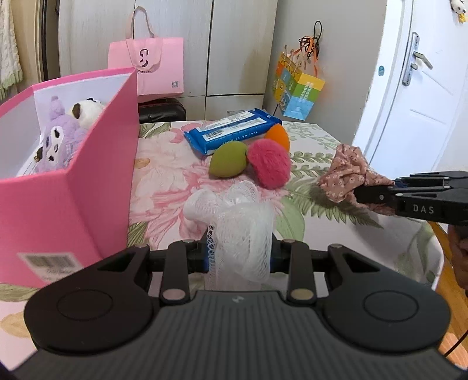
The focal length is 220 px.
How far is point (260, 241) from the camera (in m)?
0.111
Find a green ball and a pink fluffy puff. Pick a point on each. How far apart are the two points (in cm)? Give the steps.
Green ball: at (228, 162), depth ≈ 25.0 cm
Pink fluffy puff: at (270, 161), depth ≈ 24.0 cm
Gap in the image plane ≈ 4.7 cm
Depth gap = 25.0 − 24.0 = 1.0 cm
Total distance = √(gap in the image plane² + depth gap²) = √(4.7² + 1.0²) = 4.8 cm
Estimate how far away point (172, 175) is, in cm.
25.6
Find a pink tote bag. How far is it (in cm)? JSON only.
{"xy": [156, 57], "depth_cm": 72.4}
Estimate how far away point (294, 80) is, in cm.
74.3
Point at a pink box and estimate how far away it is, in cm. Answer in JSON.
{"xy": [72, 212], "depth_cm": 7.8}
